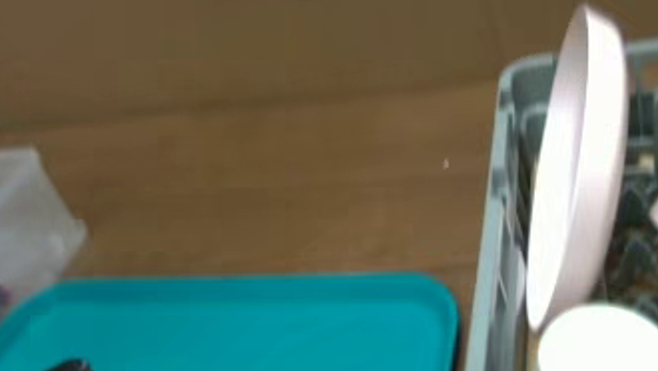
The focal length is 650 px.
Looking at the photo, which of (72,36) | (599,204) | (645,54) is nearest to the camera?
(599,204)

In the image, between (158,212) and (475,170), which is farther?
(158,212)

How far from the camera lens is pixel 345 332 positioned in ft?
1.580

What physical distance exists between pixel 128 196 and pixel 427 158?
0.343m

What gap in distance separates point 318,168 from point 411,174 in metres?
0.108

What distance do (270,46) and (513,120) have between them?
1.219 ft

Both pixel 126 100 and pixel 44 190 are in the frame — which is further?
pixel 126 100

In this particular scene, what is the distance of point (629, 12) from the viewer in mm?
592

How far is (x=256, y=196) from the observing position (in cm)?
66.5

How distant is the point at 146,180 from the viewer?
0.763 m

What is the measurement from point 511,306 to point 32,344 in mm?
426

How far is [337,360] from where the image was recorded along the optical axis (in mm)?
464

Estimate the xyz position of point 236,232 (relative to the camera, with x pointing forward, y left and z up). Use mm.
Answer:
(627, 85, -44)

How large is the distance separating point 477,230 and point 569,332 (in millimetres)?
248

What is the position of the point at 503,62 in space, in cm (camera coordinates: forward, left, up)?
(67.3, -18.8, 13.2)

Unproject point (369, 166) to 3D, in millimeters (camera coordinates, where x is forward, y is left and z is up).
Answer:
(639, -42, 19)

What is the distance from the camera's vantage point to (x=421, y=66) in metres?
0.711

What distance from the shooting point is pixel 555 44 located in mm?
641

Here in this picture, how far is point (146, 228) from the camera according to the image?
68.4 centimetres

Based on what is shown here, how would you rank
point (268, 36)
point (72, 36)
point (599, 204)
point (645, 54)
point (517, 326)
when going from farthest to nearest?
point (72, 36) > point (268, 36) > point (645, 54) > point (517, 326) > point (599, 204)

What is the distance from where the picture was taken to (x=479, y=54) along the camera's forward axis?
677 millimetres

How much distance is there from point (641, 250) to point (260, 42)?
502mm

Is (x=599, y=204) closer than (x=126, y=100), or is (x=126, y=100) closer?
(x=599, y=204)
